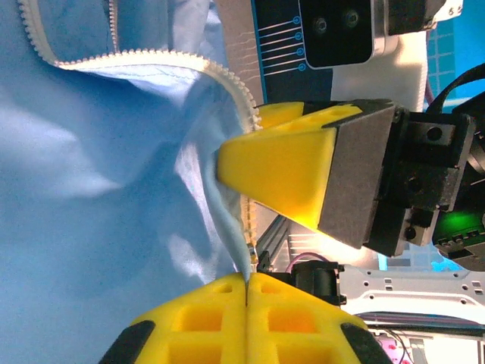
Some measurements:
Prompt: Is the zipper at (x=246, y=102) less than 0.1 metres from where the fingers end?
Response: Yes

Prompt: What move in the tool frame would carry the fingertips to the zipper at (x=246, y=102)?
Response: 0.001 metres to the left, 0.048 metres up and 0.047 metres forward

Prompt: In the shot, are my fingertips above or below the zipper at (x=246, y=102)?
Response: Below

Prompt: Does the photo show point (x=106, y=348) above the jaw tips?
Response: No

